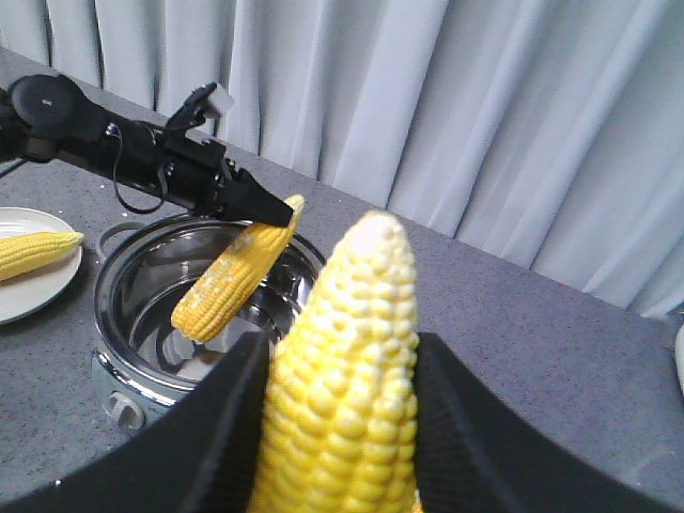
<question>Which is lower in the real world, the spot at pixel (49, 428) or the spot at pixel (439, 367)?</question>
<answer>the spot at pixel (49, 428)</answer>
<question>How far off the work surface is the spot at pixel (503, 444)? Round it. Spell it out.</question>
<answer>forty-seven centimetres</answer>
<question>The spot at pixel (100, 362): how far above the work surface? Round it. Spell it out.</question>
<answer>eleven centimetres</answer>
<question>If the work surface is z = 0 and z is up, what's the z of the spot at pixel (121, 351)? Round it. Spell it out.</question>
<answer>thirteen centimetres</answer>
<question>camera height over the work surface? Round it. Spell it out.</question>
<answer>fifty-four centimetres</answer>
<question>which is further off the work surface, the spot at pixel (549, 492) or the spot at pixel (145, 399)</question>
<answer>the spot at pixel (549, 492)</answer>
